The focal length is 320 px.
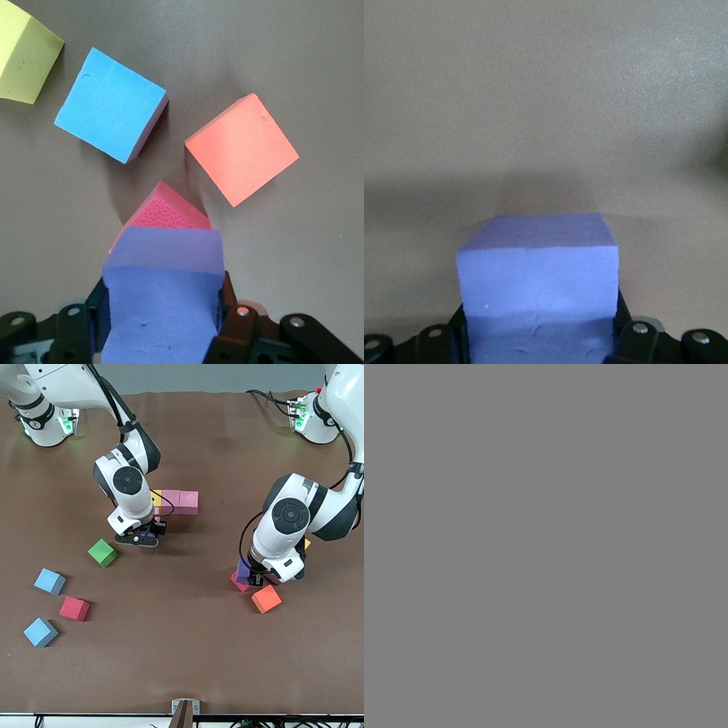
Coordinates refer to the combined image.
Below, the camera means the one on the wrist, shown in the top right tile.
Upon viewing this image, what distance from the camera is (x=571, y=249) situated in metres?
0.11

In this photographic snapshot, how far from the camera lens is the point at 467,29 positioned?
0.17 metres

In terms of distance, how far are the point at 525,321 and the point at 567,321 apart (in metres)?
0.02

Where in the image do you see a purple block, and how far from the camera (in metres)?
[537,288], 0.117 metres

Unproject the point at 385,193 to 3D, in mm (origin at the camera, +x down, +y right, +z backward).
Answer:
(6, -88, -183)

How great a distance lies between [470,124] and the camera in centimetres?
17.4

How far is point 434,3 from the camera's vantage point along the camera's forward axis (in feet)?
0.55

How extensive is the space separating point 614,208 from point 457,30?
125 mm

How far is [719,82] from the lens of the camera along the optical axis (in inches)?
6.31

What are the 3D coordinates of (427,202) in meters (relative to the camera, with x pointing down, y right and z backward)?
(0.011, -0.065, -0.182)

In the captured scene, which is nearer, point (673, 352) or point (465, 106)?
point (673, 352)

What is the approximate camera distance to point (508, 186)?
17.7 cm

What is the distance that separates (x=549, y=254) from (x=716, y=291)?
121 mm

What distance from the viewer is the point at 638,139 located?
168 millimetres

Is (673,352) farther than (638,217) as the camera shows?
No

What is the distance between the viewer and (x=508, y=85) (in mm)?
170

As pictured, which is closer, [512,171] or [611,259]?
[611,259]
